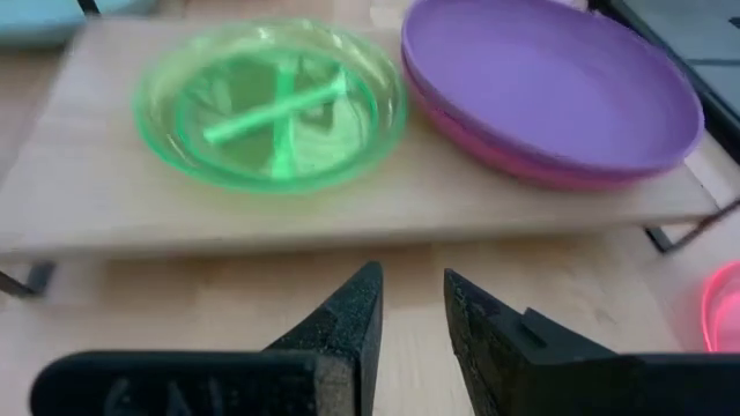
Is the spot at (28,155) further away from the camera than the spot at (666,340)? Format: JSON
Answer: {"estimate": false}
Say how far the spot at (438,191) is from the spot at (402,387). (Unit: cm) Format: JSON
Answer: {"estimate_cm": 10.4}
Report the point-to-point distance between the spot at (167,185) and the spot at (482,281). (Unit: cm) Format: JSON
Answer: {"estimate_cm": 18.5}
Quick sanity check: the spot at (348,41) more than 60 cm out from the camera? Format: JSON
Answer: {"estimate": false}
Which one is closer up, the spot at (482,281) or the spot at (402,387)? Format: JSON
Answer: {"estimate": "spot at (402,387)"}
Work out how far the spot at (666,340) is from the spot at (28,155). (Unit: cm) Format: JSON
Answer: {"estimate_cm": 36.8}
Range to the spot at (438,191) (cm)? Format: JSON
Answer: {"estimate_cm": 21.0}
